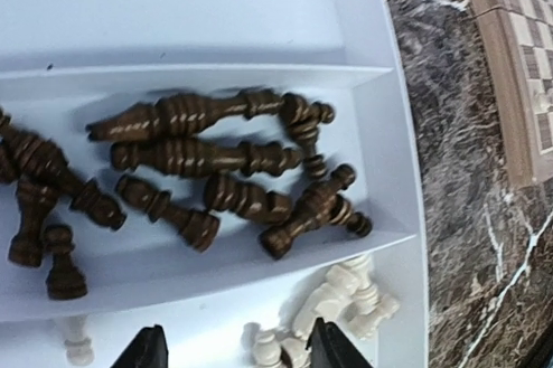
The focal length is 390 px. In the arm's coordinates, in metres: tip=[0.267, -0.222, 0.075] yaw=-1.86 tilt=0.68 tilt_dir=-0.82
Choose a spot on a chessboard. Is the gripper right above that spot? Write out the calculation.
Chessboard: at (539, 53)
Where the gripper would land: (179, 290)
Gap right in the image ≈ 0.314 m
Gap up in the image ≈ 0.153 m
Image right, in the arm's axes = (cos(yaw), sin(yaw)) = (cos(-1.86), sin(-1.86)) = (-0.285, -0.958)
Image up, in the arm's axes = (-sin(yaw), cos(yaw)) = (0.958, -0.285)
Move = gap right × image right + gap up × image up = 0.314 × (-0.285, -0.958) + 0.153 × (0.958, -0.285) = (0.057, -0.344) m
New position = tip + move = (0.267, -0.222) + (0.057, -0.344) = (0.324, -0.566) m
Distance to move = √(0.057² + (-0.344)²) = 0.349 m
Lined up (within 0.02 m)? 0.349 ≥ 0.02, so no
